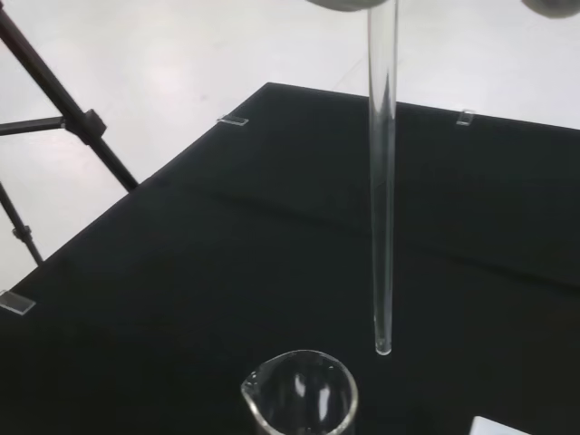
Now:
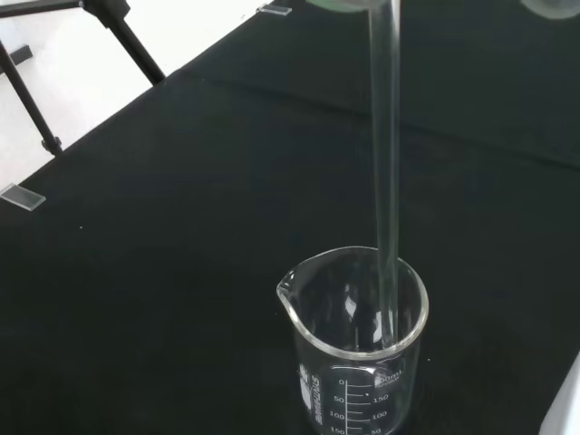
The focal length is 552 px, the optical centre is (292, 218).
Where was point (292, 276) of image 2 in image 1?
[254, 376]
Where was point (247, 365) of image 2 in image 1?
out of view
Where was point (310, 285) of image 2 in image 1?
[267, 380]
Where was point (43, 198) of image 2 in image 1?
[34, 302]
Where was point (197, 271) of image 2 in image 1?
[172, 365]
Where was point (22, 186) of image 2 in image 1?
[13, 292]
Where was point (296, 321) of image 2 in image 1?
[256, 413]
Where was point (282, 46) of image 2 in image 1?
[240, 155]
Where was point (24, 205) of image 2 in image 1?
[17, 309]
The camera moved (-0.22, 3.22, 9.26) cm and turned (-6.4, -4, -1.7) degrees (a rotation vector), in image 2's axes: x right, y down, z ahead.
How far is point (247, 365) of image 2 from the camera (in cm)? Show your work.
Same point in image 1: out of view, so can't triangulate
Depth by eye: about 35.2 cm
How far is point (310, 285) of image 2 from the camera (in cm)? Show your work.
Same point in image 1: (267, 380)
Lens distortion: small
With the camera's turn undone = (267, 380) rotated by (6.4, 4, 1.7) degrees = (302, 315)
Parallax in y = 315 - 285 = 30 px
Pixels from centre = 315 - 218 = 97 px
Depth = (focal length * move down - pixels from centre * move ahead) / parallax = (552 * 3.22 - 97 * 9.26) / 30 = (1777.44 - 898.22) / 30 = 879.22 / 30 = 29.3 cm
